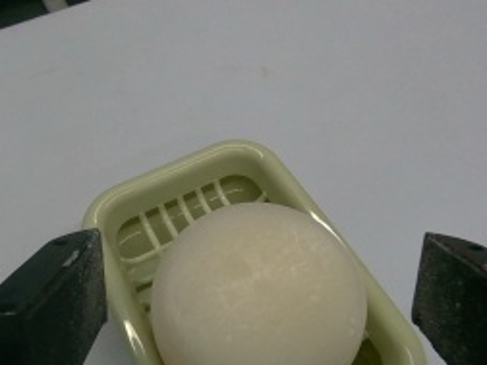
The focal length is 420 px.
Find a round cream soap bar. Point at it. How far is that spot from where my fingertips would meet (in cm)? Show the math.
Where the fingertips would meet: at (254, 259), depth ≈ 11.4 cm
Round cream soap bar: at (259, 302), depth ≈ 12.0 cm
Ahead = object depth - fingertip depth = 12.0 - 11.4 = 0.6 cm
Right of the fingertips ≈ 0.2 cm
Down from the fingertips ≈ 1.3 cm
Total distance = √(ahead² + right² + down²) = √(0.6² + 0.2² + 1.3²) = 1.4 cm
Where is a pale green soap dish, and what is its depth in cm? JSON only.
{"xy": [230, 174], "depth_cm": 18.0}
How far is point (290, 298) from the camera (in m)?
0.12
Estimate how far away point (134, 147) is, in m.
0.22
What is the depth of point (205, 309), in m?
0.12
